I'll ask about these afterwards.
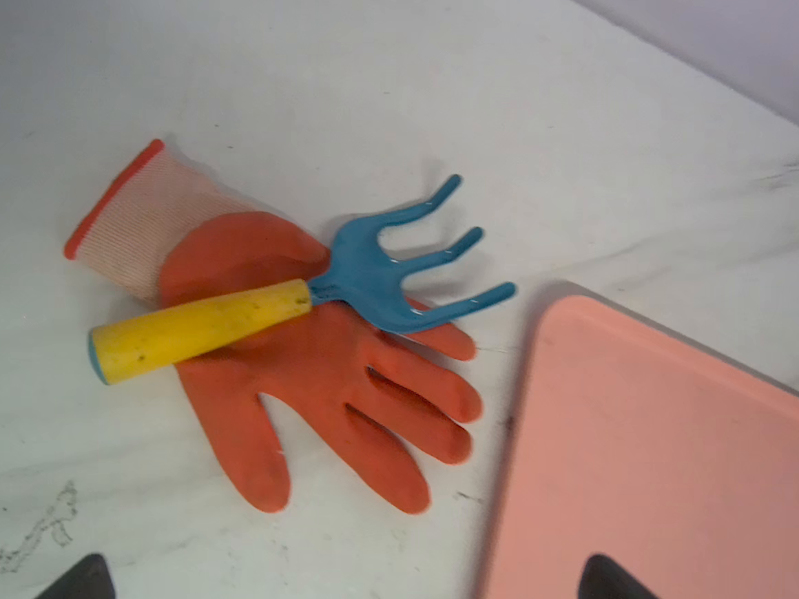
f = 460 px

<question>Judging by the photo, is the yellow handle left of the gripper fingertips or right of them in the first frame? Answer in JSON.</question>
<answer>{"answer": "left"}</answer>
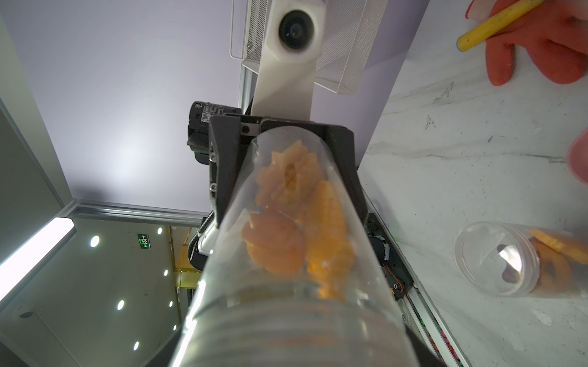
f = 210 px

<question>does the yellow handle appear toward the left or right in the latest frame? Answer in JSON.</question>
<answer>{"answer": "right"}</answer>
